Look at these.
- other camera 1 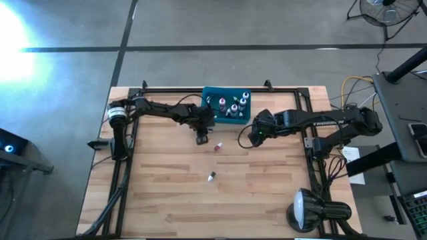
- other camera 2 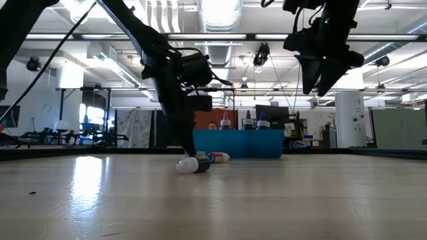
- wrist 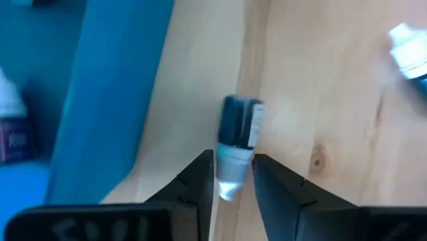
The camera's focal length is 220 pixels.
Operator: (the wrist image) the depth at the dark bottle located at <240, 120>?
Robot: Roughly 9.9 cm.
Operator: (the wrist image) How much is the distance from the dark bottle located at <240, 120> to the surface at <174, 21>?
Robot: About 6.6 cm apart.
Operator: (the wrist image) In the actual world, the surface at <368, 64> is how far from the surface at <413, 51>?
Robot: Just about 1.8 cm.
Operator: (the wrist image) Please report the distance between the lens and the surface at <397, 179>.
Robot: Somewhere near 11.1 cm.
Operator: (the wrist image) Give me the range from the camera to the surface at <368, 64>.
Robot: Somewhere near 11.3 cm.
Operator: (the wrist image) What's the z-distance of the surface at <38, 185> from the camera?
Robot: Somewhere near 11.4 cm.
